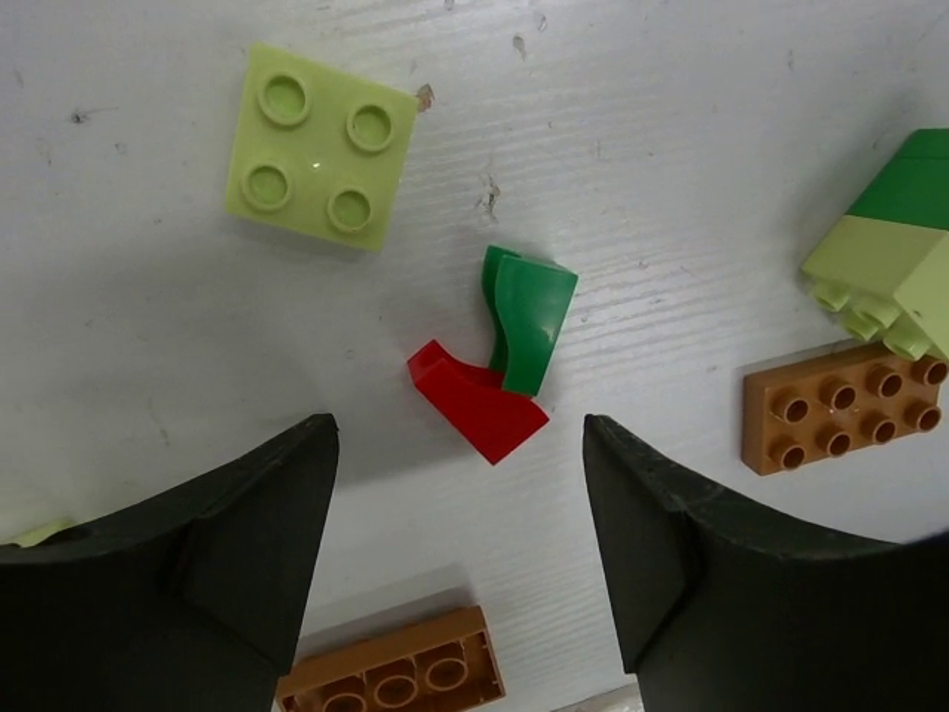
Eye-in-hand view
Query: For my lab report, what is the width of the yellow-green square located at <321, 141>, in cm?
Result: 3.1
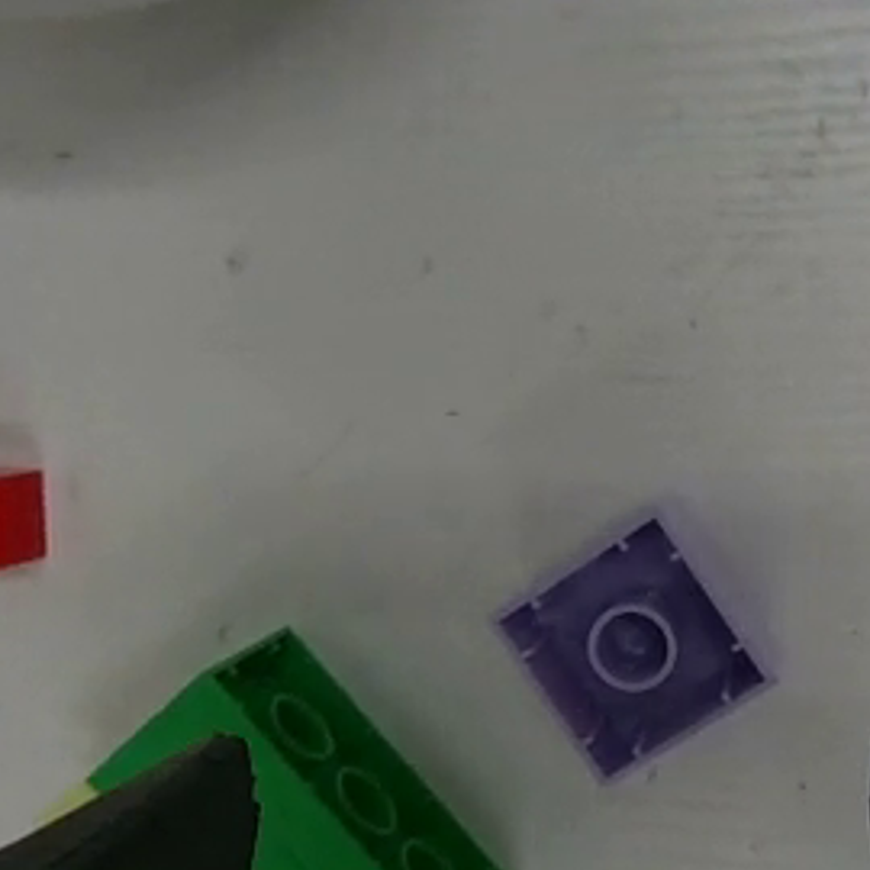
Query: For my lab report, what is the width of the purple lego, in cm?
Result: 2.9
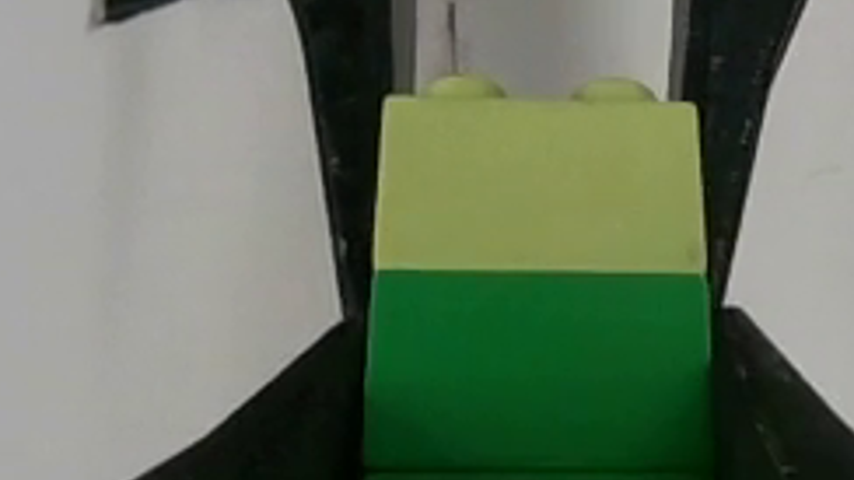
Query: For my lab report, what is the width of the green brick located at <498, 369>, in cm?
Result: 1.8
